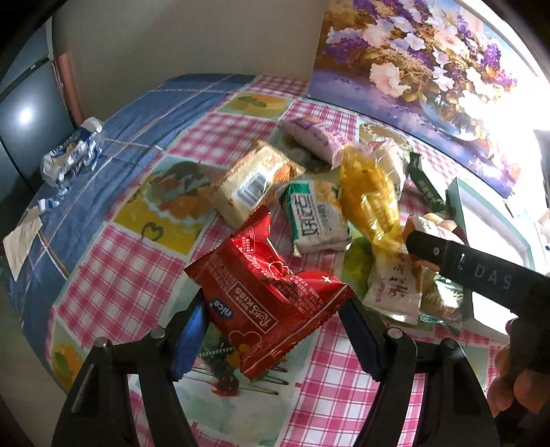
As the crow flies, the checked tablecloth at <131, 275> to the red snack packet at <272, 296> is 15.1 cm.
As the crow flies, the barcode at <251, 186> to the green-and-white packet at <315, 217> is 6.2 cm.
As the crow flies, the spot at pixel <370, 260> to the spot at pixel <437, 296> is 7.9 cm.
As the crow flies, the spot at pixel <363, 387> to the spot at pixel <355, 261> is 11.5 cm.
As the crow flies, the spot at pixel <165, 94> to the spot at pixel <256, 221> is 50.8 cm.
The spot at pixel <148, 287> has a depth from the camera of 15.9 cm.
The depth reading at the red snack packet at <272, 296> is 9.1 cm.
